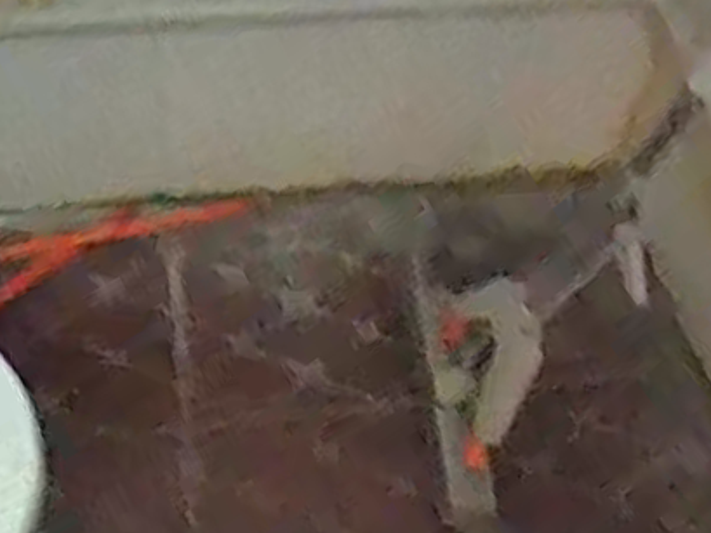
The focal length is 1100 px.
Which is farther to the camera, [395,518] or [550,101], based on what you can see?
[550,101]

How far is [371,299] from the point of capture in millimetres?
1394

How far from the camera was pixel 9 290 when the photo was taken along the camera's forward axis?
134.1 centimetres

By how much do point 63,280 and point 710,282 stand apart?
766 mm

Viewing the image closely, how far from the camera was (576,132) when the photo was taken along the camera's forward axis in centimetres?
144.9

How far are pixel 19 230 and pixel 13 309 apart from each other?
105 mm

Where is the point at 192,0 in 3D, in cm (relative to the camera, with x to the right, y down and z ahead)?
(-17.7, -28.8, 117.6)

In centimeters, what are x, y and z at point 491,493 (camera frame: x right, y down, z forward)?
(15.1, 25.4, 125.7)

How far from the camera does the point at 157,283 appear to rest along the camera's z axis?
1.38 m

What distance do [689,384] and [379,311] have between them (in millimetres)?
371

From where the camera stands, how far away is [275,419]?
4.179 ft

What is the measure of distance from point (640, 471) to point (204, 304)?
56.0 cm

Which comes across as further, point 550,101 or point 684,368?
point 550,101

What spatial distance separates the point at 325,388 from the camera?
4.273 feet

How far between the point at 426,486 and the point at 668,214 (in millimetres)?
402

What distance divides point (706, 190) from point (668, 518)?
381 millimetres

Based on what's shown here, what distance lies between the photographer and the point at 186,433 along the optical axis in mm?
1265

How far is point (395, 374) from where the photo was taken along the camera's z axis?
1.29 m

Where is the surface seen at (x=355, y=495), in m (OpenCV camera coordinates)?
(-0.001, 0.252, 1.228)

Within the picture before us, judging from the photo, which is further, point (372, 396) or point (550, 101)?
point (550, 101)

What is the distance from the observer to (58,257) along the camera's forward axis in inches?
54.24
